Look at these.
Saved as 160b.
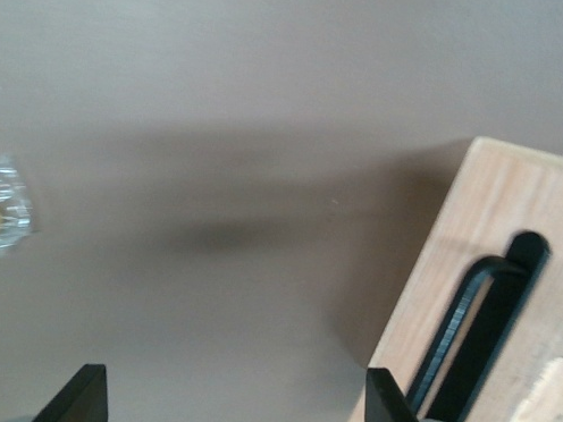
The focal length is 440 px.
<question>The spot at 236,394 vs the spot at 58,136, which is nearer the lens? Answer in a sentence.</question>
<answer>The closer one is the spot at 58,136.</answer>
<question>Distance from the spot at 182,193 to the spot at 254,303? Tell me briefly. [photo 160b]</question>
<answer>Around 160 mm, point to point.</answer>
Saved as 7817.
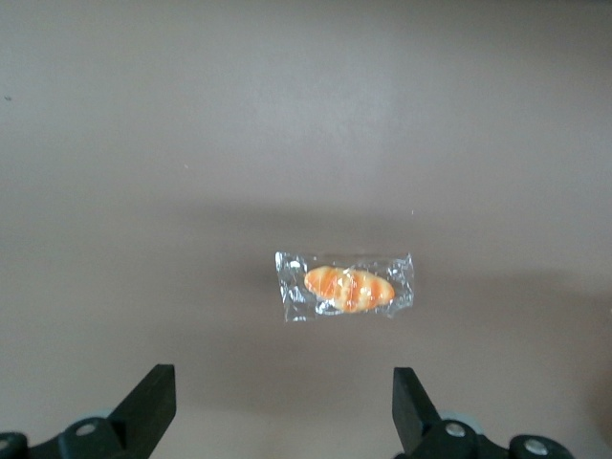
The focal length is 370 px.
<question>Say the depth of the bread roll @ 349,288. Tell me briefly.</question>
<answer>Depth: 530 mm.</answer>
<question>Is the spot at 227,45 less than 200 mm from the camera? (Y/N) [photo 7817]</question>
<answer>N</answer>
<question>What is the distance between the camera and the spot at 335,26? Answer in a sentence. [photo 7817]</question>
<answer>It's about 491 mm away.</answer>
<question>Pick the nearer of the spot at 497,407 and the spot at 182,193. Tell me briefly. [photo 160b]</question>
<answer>Going with the spot at 497,407.</answer>
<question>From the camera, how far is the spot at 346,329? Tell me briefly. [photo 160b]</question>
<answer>Roughly 567 mm from the viewpoint.</answer>
